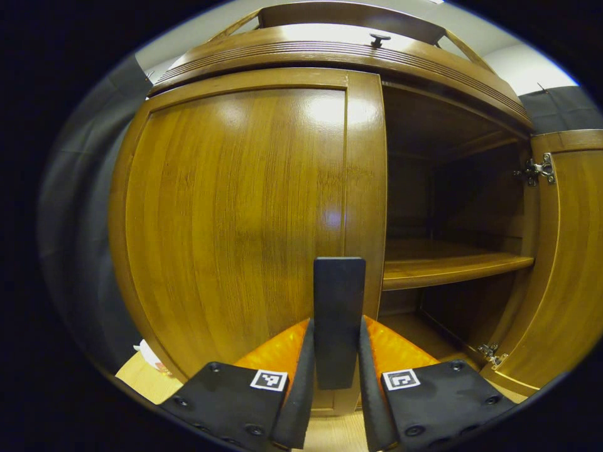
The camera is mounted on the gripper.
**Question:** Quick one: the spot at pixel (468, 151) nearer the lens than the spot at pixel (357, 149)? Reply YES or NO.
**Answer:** NO

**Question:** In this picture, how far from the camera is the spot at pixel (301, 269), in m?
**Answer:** 0.152

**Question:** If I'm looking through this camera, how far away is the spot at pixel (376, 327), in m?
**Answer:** 0.109

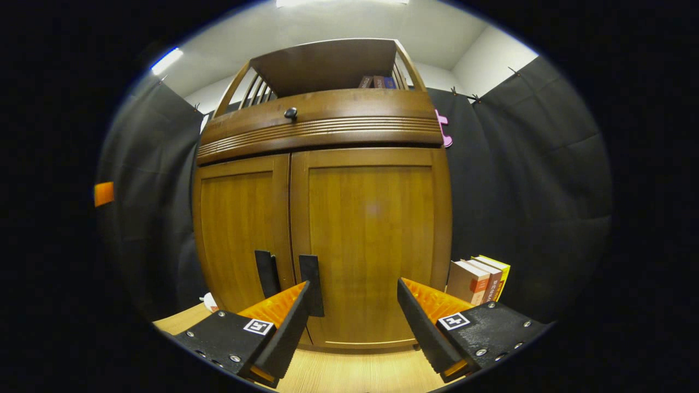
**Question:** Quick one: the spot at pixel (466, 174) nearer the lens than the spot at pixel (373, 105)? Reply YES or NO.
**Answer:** NO

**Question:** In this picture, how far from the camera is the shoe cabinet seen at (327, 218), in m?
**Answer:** 0.307

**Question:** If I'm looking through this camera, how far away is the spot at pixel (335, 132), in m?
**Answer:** 0.303

